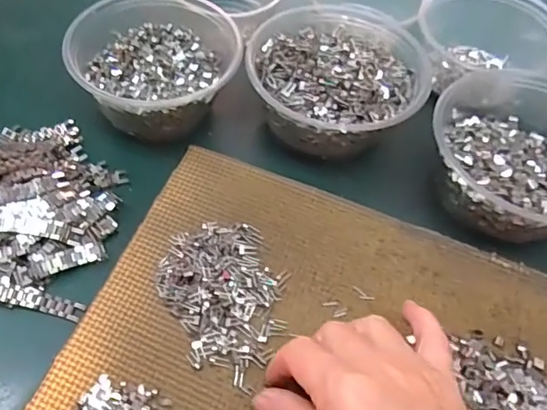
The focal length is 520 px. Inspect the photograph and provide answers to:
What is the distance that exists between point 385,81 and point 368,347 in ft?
0.704

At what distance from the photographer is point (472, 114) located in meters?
0.441

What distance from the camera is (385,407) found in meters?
0.237

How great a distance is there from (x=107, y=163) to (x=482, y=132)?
0.292 meters

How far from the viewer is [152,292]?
1.112 feet

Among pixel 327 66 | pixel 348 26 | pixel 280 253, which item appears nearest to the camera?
pixel 280 253

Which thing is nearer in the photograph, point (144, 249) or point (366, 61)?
point (144, 249)

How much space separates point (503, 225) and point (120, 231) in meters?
0.265

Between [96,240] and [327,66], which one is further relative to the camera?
[327,66]

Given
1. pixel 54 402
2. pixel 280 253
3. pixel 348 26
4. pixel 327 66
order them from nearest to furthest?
pixel 54 402 → pixel 280 253 → pixel 327 66 → pixel 348 26

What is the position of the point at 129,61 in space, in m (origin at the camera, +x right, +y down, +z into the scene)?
(-0.122, -0.122, 0.437)

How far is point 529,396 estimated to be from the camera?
1.082 ft

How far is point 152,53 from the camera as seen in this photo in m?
0.444

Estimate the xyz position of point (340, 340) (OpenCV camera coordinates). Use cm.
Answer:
(3.5, 7.3, 28.6)

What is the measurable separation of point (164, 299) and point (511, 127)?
0.980 feet

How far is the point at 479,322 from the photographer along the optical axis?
0.366m

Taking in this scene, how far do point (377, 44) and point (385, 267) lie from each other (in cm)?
18.7

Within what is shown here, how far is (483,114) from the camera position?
44.6 cm

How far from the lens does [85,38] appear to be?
16.09 inches

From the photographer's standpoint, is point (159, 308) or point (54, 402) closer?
point (54, 402)

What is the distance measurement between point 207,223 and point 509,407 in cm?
21.4

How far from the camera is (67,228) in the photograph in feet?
1.136

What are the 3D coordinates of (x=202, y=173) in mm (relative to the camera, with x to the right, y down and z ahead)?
(-56, -25, 404)
